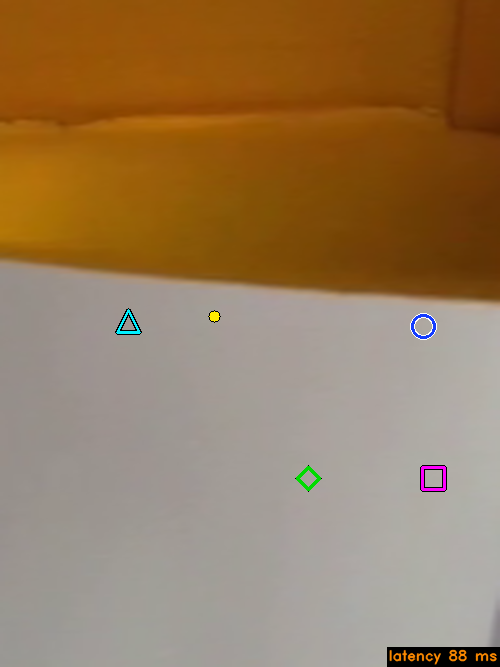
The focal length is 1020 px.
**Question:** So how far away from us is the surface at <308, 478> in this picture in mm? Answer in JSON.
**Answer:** {"answer_mm": 452}

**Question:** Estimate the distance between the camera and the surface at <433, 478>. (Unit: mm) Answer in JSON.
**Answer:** {"answer_mm": 511}

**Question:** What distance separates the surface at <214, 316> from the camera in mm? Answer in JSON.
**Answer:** {"answer_mm": 422}

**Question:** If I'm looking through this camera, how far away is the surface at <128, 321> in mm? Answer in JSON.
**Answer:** {"answer_mm": 392}

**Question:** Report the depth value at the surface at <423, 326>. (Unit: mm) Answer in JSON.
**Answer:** {"answer_mm": 516}

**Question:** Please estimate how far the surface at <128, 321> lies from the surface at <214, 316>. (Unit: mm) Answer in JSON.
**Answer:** {"answer_mm": 44}

